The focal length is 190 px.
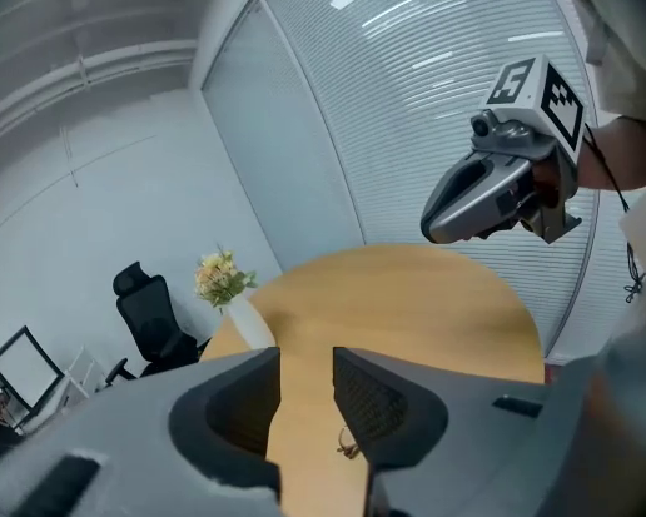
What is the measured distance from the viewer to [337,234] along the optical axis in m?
1.202

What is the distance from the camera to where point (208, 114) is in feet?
4.312

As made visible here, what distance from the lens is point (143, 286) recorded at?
3.377 ft

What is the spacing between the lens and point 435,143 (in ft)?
2.044

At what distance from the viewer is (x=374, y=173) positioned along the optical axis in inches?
33.30

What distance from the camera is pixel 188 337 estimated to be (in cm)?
108.2

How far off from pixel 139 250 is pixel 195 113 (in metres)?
1.415

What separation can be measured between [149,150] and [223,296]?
6.059 feet

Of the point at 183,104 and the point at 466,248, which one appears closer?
the point at 466,248

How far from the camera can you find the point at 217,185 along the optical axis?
60.47 inches

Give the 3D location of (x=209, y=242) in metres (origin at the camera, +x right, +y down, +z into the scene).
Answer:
(-1.048, -0.152, 1.568)

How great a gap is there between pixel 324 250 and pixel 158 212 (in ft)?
4.891

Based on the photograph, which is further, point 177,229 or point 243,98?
point 177,229

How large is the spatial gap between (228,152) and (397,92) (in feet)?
4.890

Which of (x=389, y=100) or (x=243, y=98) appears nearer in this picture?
(x=389, y=100)

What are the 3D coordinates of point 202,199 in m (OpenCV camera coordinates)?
(-1.096, -0.543, 1.482)

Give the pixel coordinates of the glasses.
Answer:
(348, 445)

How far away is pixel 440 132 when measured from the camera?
0.587 metres
